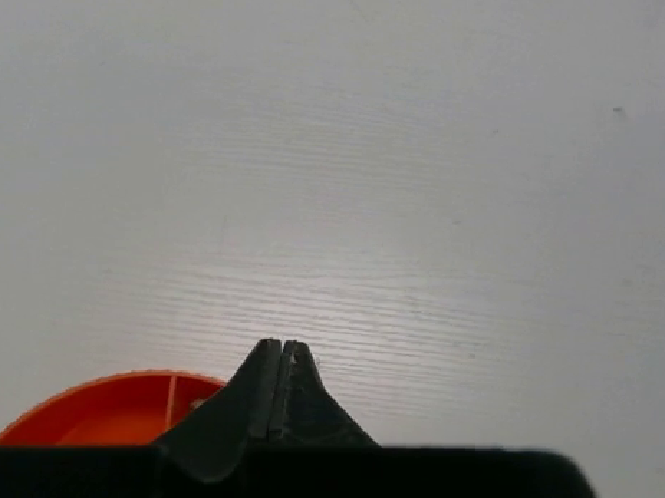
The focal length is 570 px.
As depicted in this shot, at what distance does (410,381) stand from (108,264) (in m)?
0.18

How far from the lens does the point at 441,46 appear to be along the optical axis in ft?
1.24

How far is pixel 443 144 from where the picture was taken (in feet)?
1.17

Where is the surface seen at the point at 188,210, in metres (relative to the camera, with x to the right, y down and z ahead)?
(-0.082, -0.022, 0.319)

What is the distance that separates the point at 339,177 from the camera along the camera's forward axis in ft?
1.11

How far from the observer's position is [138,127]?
329 mm

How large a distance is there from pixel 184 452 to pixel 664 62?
17.14 inches

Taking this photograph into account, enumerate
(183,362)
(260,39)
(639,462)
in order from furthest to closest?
1. (260,39)
2. (639,462)
3. (183,362)

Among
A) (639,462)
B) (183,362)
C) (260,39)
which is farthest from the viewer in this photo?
(260,39)

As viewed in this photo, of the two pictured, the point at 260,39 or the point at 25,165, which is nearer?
the point at 25,165

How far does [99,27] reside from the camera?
1.129 ft

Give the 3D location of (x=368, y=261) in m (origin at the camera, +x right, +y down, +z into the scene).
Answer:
(0.020, 0.008, 0.326)

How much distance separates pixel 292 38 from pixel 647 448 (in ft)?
1.05

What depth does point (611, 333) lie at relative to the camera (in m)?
0.34

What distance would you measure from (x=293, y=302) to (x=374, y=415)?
0.08 meters

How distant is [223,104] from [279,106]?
0.03m

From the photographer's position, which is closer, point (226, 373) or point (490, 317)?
point (226, 373)

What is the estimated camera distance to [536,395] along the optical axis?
318 mm

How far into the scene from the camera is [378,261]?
32.7 centimetres

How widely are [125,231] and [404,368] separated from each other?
0.17 m

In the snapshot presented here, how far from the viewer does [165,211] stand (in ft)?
1.04

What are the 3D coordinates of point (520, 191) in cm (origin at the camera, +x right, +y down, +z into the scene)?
(11.5, -3.5, 35.4)

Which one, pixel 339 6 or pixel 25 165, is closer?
pixel 25 165
